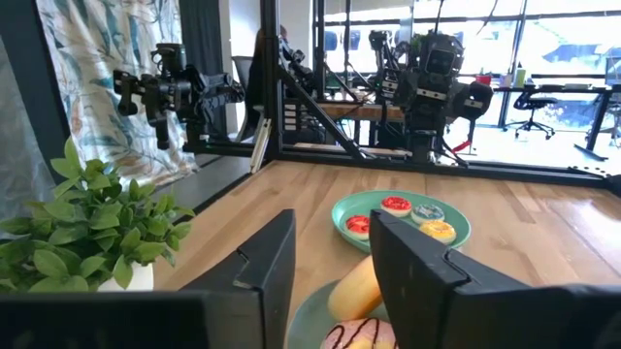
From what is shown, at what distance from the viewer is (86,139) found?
239.8cm

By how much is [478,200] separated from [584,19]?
4.289 metres

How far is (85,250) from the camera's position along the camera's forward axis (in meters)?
0.241

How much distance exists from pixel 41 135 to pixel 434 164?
6.967ft

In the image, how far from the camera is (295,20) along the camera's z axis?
3.072 meters

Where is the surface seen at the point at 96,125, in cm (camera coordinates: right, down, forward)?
(-167.8, -38.5, 247.2)

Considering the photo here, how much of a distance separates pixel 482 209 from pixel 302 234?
32.4 cm

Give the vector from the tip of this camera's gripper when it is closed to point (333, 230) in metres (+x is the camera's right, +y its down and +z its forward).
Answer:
(0.026, 0.067, 0.375)

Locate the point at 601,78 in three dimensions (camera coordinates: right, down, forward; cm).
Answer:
(329.0, -108.7, 353.5)

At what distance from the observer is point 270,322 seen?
65mm

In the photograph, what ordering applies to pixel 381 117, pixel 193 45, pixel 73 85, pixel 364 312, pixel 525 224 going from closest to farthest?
pixel 364 312 < pixel 525 224 < pixel 381 117 < pixel 73 85 < pixel 193 45

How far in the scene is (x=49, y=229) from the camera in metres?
0.224

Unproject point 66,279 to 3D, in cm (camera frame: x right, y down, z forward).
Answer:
(-17.2, 7.5, 22.2)

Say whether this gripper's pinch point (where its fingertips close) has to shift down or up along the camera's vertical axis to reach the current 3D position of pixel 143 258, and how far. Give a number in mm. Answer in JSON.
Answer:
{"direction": "down", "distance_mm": 49}

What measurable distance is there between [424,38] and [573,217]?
40.0 cm

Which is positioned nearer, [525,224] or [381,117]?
[525,224]

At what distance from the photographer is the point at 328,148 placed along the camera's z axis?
84.6 cm

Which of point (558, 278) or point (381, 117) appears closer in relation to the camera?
point (558, 278)

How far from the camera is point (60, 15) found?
7.024 feet

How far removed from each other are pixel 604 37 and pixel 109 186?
15.988 ft

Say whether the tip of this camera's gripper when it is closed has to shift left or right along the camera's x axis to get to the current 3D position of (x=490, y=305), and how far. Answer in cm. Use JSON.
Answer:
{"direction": "right", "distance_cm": 1.8}

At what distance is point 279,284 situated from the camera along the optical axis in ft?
0.241

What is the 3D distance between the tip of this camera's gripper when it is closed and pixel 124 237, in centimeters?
21.6

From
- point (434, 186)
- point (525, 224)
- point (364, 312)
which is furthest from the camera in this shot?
point (434, 186)

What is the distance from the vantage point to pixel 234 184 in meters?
0.660

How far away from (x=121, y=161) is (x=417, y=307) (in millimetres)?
3163

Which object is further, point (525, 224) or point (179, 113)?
point (179, 113)
